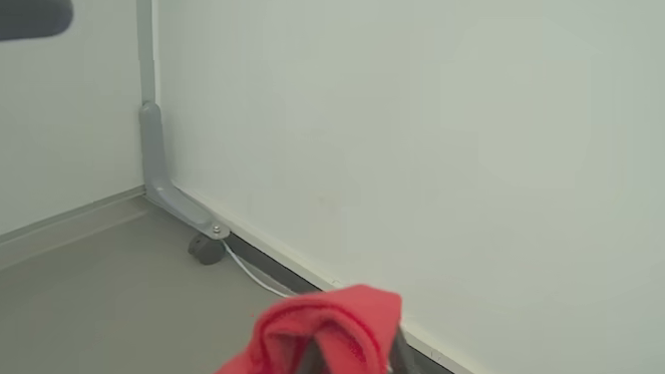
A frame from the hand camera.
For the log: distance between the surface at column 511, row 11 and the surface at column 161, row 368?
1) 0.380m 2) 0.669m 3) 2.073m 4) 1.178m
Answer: 2)
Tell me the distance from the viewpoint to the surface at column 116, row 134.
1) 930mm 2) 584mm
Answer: 1)
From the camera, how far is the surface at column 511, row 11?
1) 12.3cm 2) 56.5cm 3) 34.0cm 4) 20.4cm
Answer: 2)
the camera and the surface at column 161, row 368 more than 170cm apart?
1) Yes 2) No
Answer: 2)
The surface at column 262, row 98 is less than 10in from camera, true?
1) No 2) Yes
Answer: 1)
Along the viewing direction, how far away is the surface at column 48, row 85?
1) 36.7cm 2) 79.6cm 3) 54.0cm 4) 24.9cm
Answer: 2)
